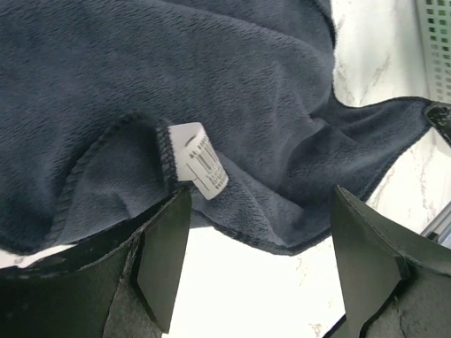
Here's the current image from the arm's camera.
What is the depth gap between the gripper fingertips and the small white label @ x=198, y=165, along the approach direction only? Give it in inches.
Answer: Around 0.5in.
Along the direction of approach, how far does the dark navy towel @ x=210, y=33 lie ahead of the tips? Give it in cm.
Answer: Around 7.1cm.
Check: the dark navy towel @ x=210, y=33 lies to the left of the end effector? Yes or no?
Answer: Yes.
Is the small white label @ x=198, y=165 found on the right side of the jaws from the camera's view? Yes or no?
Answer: No.
